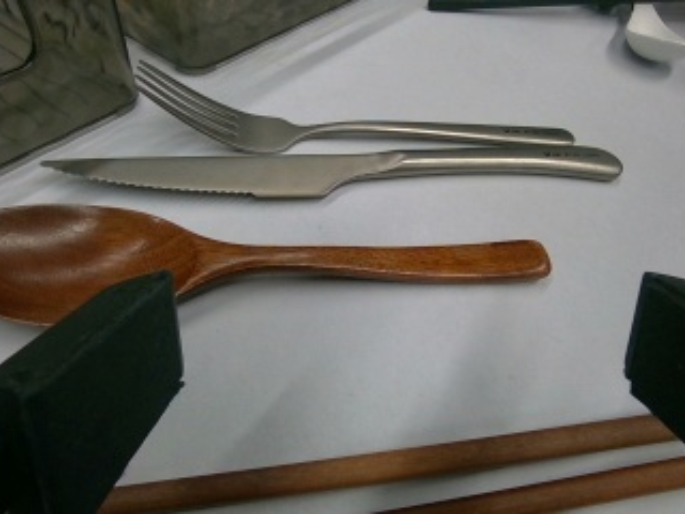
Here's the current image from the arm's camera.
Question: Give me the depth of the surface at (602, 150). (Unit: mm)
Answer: about 208 mm

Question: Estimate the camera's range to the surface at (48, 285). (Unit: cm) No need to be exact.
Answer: about 12 cm

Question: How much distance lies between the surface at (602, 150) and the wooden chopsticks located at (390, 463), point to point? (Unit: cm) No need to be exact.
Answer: about 17 cm

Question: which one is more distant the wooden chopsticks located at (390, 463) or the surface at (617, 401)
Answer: the surface at (617, 401)

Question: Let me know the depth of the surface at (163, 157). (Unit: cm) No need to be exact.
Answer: about 17 cm

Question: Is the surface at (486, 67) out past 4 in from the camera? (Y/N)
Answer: Y

